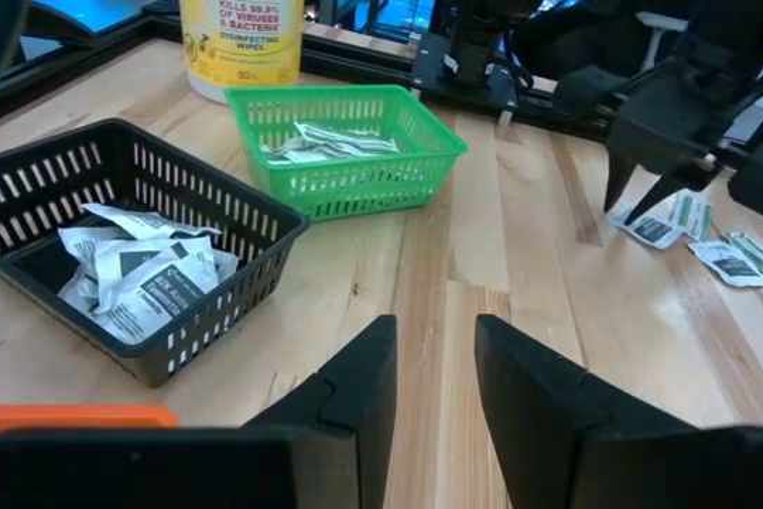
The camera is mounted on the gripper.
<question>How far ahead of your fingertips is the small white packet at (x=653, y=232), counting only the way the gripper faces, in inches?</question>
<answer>11.9 inches</answer>
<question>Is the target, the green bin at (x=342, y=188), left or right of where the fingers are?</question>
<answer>left</answer>
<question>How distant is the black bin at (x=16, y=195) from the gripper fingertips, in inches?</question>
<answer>10.6 inches</answer>
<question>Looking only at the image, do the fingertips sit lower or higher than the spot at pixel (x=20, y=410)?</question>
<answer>higher</answer>
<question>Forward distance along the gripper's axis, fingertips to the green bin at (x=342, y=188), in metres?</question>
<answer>0.220 metres</answer>
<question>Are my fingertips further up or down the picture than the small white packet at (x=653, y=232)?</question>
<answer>down</answer>
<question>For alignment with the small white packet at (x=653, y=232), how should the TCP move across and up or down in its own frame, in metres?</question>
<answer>0.222 metres to the right, then 0.063 metres down</answer>
